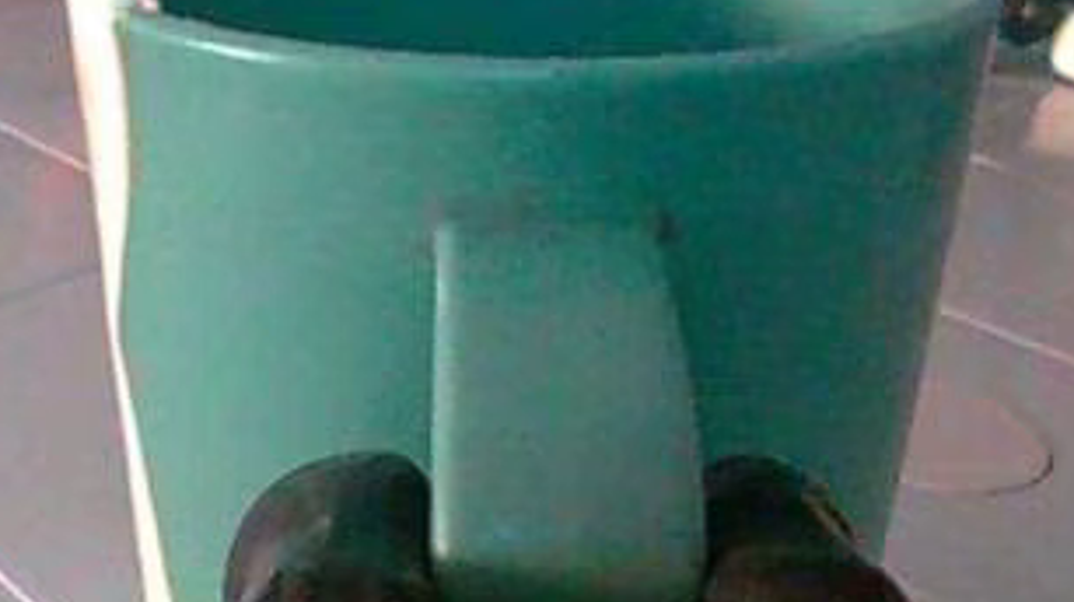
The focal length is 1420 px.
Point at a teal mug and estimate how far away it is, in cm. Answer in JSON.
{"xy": [557, 201], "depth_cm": 9.7}
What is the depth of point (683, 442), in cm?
8.0
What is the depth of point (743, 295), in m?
0.10
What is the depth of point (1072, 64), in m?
0.50
